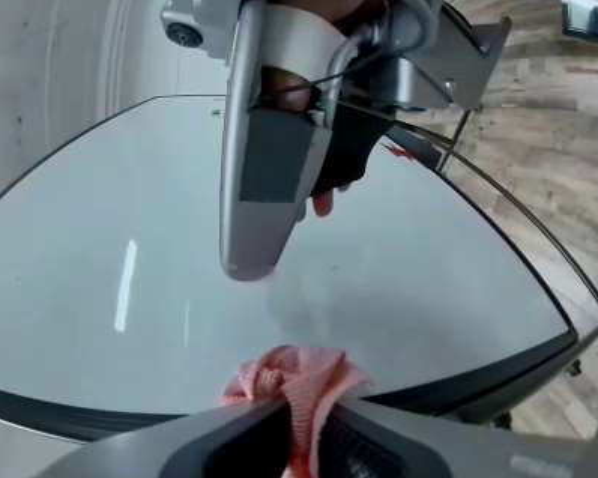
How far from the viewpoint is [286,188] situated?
0.252ft

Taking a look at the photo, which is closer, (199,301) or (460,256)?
(199,301)

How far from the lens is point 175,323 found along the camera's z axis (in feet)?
0.420

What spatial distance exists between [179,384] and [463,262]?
0.314 m

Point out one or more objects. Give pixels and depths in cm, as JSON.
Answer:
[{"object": "pink cloth", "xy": [293, 396], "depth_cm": 8.3}]

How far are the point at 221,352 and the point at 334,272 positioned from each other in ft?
0.362

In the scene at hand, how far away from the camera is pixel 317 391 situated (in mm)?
83

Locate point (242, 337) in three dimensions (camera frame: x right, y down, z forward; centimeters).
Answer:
(-3.6, 6.1, 13.0)

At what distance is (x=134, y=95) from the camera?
2.059 meters

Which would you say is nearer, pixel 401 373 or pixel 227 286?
pixel 401 373

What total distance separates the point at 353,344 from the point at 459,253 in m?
0.215

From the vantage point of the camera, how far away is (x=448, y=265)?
0.767 feet

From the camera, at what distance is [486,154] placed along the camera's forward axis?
1049 millimetres

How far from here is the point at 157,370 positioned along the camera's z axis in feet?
0.337

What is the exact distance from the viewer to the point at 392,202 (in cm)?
32.4

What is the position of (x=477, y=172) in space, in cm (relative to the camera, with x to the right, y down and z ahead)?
(72.3, -29.7, 80.3)

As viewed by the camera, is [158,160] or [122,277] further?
[158,160]

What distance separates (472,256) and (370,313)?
0.208 meters
